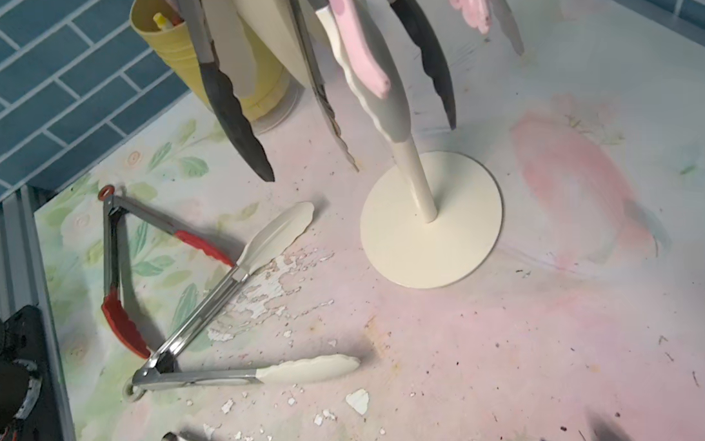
Determine whether the surface at 619,274 or the surface at 178,199 is closer to the camera.
The surface at 619,274
Between the yellow cup located at 271,97 and the surface at 178,199, how far is it (cm)?
16.6 cm
I want to know how far the surface at 73,363 is from the camera. Measure in cm.
50.7 cm
Which one's further back, the yellow cup located at 271,97 or the surface at 691,128?
The yellow cup located at 271,97
Please tell me the depth of the surface at 146,325 as seen from the camera. Measure in cm.
49.4 cm
Give the 3D distance separating the surface at 619,274 and the surface at 665,186. Measure in cm.
9.1 cm
What's the range from the camera to the surface at 665,186 (cm)?
35.7 cm
